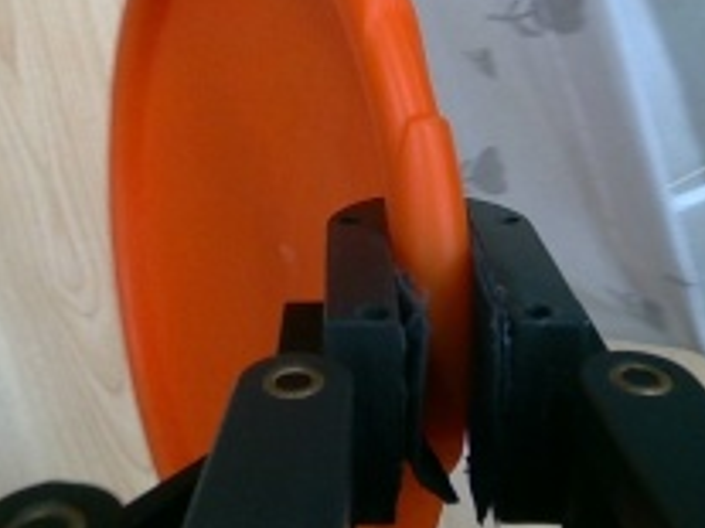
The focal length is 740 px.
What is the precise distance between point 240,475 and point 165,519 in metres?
0.011

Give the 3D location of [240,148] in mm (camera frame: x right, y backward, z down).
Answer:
(-29, -192, -30)

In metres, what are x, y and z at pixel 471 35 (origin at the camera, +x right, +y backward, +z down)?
(0.042, -0.253, -0.080)

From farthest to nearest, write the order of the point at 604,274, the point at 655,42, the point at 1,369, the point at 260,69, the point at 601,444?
the point at 655,42, the point at 1,369, the point at 604,274, the point at 260,69, the point at 601,444

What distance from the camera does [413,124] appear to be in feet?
0.296

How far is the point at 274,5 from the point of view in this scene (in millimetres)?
166

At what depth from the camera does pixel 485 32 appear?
0.245 m

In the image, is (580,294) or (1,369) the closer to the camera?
(580,294)

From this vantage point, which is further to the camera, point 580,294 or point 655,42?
point 655,42

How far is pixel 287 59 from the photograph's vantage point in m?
0.167

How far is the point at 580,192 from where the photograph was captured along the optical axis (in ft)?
0.767

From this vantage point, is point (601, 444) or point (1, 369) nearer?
point (601, 444)

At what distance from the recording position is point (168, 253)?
0.234m

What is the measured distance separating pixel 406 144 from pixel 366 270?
1.7cm

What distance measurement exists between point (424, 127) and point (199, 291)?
0.145 metres

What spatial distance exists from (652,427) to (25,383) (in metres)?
0.319

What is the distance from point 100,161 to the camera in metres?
0.341

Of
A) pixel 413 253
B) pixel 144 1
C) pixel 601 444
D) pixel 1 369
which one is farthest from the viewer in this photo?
pixel 1 369

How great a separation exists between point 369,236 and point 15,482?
0.294 meters

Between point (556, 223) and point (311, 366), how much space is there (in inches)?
7.62

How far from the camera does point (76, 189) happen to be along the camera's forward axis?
338 mm

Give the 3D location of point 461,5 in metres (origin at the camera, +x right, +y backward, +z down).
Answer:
(0.038, -0.252, -0.091)

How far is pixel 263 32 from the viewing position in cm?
17.2
